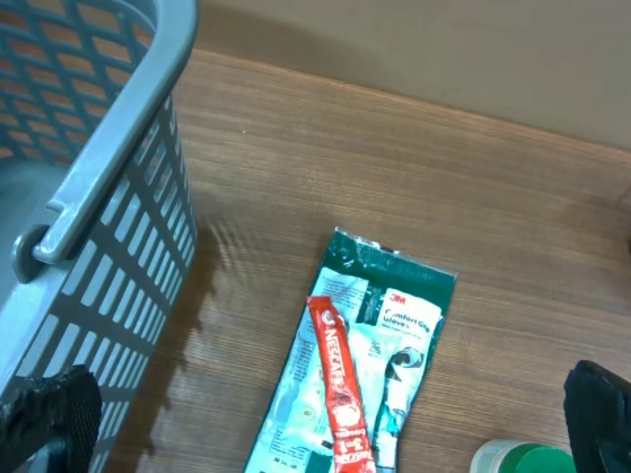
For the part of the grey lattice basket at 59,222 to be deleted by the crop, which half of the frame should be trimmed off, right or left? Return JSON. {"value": "left"}
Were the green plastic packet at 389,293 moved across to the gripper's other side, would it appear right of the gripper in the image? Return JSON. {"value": "no"}
